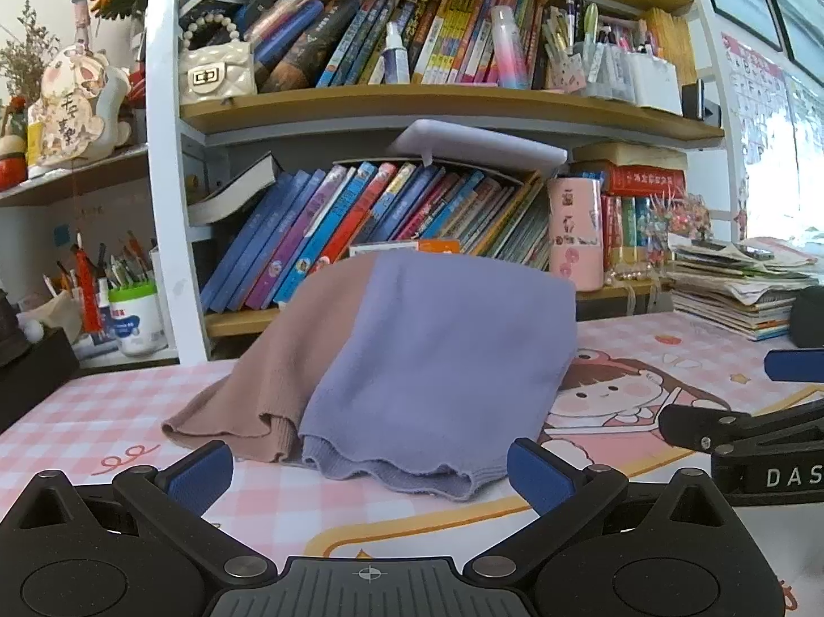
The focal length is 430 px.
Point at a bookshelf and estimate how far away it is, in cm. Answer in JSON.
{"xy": [315, 109], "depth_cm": 50.9}
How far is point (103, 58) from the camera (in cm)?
40.7
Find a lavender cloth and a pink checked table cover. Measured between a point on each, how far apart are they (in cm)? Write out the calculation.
Lavender cloth: at (454, 359), depth ≈ 32.2 cm
Pink checked table cover: at (98, 425), depth ≈ 33.8 cm
Difference in the image plane ≈ 33.0 cm
Depth difference = 33.8 - 32.2 = 1.6 cm
Distance = √(difference in the image plane² + depth difference²) = √(33.0² + 1.6²) = 33.0 cm
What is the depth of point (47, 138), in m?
0.420
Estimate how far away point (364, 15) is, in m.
0.491
